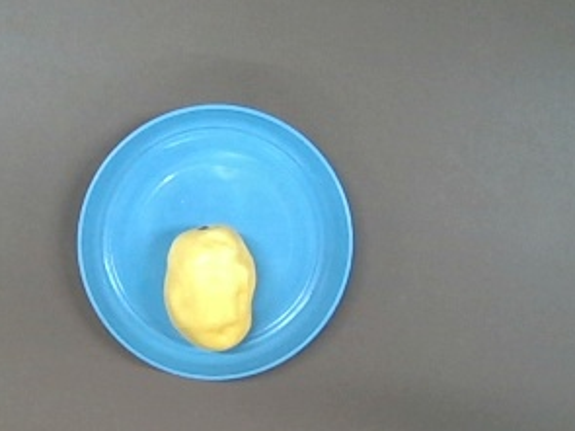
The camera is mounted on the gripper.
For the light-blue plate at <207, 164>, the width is 0.198 metres.
